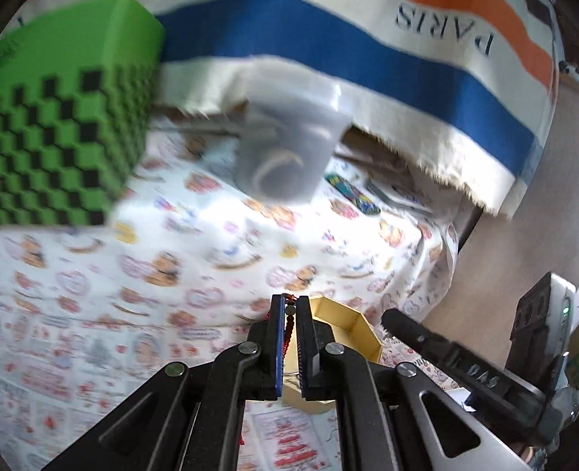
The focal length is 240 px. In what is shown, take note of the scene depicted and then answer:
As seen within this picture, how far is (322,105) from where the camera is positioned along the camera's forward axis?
14.5cm

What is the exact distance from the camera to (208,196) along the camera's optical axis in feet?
0.539

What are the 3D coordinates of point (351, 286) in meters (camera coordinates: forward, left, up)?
(0.265, -0.073, -0.059)

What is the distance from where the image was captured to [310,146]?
0.166m

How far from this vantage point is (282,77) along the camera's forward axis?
0.130m

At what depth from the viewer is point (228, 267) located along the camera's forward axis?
0.620 ft

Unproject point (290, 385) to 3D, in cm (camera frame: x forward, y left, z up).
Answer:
(16.5, -0.1, -12.2)

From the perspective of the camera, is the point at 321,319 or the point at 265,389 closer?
the point at 265,389

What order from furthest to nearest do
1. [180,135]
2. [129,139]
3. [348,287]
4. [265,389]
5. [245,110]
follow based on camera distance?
[348,287] → [180,135] → [245,110] → [129,139] → [265,389]

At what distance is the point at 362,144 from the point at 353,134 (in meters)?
0.018

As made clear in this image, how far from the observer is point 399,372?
62 mm

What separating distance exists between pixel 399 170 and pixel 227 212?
0.955 ft

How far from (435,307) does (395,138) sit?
0.904 feet

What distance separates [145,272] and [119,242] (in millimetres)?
35

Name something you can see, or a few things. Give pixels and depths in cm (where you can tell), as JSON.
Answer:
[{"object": "red beaded string", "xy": [288, 332]}, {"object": "translucent tub", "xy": [288, 153], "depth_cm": 16.6}, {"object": "striped cloth", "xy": [402, 60], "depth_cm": 18.1}]

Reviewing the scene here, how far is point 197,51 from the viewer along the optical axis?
130 millimetres

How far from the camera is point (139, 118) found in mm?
146

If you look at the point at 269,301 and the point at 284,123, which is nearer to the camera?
the point at 284,123
